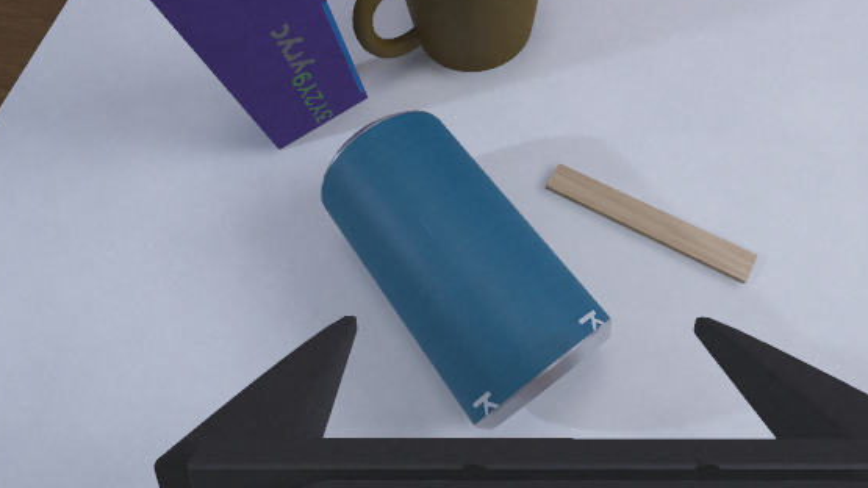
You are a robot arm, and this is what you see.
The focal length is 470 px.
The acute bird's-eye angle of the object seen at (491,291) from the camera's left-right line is 55 deg.
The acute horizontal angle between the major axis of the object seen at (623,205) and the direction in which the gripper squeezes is 31 deg.
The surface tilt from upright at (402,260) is 55 deg.
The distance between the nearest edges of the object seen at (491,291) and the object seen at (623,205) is 0.036 m.
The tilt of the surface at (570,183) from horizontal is 0 deg.
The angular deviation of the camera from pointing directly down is 20 deg.
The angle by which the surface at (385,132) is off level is 9 deg.
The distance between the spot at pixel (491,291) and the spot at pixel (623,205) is 0.106 m.
